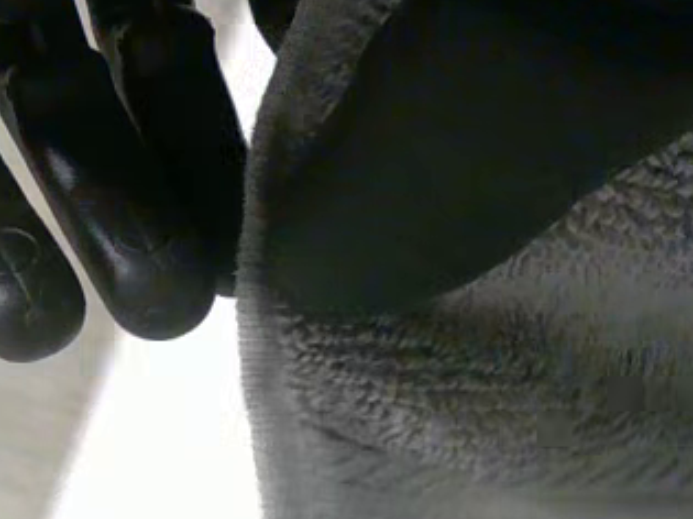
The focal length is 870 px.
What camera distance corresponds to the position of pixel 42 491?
0.696 meters

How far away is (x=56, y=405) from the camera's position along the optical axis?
69.4cm

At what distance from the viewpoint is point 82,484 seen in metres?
0.665

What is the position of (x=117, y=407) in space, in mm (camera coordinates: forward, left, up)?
(660, 181, -117)

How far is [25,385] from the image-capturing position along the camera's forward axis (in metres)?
0.679

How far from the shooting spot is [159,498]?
0.551 m

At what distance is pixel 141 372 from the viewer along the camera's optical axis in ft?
2.127

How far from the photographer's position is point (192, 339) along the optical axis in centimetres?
59.6

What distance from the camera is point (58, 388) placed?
0.694 metres

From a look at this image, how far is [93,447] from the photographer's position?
2.212 feet
